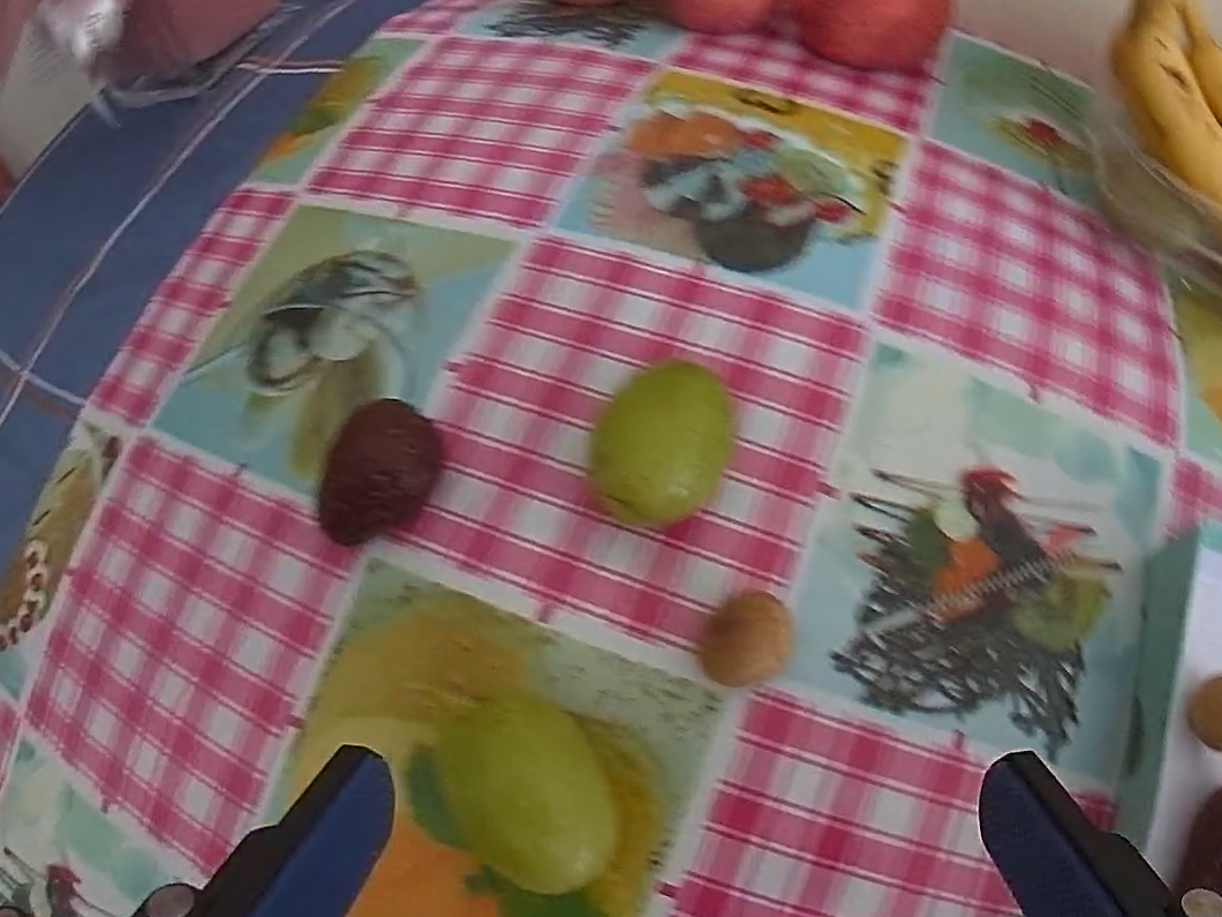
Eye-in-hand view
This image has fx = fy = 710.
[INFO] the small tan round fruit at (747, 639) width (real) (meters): 0.027
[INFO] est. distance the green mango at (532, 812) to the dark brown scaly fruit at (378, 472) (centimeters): 10.0
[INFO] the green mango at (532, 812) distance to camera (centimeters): 14.8
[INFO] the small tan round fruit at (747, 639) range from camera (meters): 0.176
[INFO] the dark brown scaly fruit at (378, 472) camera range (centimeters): 18.1
